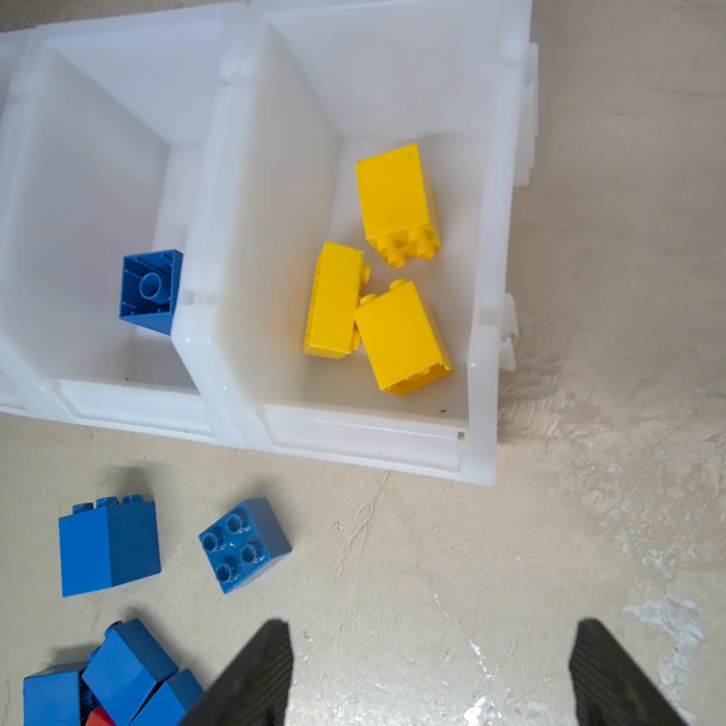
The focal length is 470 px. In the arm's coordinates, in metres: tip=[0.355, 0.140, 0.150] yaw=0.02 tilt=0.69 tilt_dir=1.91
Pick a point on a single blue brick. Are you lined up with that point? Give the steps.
Single blue brick: pixel (150, 290)
Spot straight below the gripper: (498, 552)
Error right in the image ~ -0.175 m
Error up in the image ~ 0.126 m
Image right, in the arm's axes = (cos(yaw), sin(yaw)) = (cos(0.02), sin(0.02)) = (1.000, 0.020)
Image up, in the arm's axes = (-sin(yaw), cos(yaw)) = (-0.020, 1.000)
Move = error right * image right + error up * image up = -0.175 * (1.000, 0.020) + 0.126 * (-0.020, 1.000) = (-0.178, 0.122) m
Target = tip + move = (0.355, 0.140) + (-0.178, 0.122) = (0.177, 0.262) m
Length of the move = sqrt((-0.178)**2 + 0.122**2) = 0.216 m
Lined up (within 0.02 m)? 0.216 >= 0.02, so no
